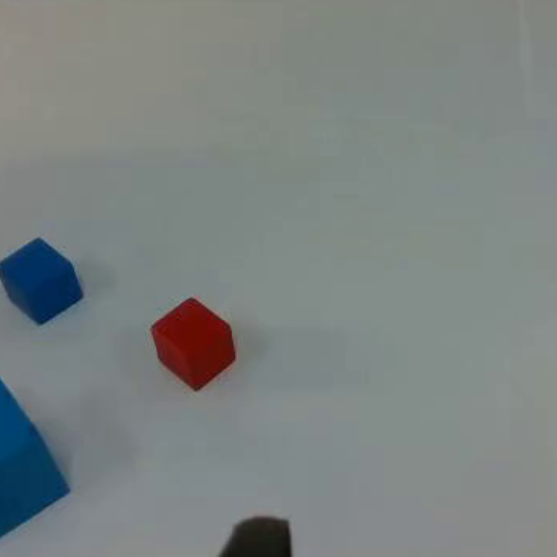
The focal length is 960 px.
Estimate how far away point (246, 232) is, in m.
0.555
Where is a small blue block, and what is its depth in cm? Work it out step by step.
Location: (37, 275)
Endpoints: (20, 250), (60, 312)
Apparent span = √((60 - 20)² + (312 - 250)²) = 74 px
Physical span ≈ 3.9 cm
Depth = focal length · physical span / apparent span = 960 · 3.9 / 74 = 50.6 cm
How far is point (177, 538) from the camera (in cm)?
43.2
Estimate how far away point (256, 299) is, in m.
0.521
